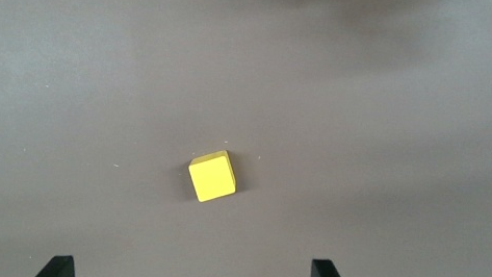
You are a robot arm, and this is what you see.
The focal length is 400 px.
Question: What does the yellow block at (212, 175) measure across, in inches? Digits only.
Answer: 2.1

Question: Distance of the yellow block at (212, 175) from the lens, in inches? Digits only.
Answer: 19.9

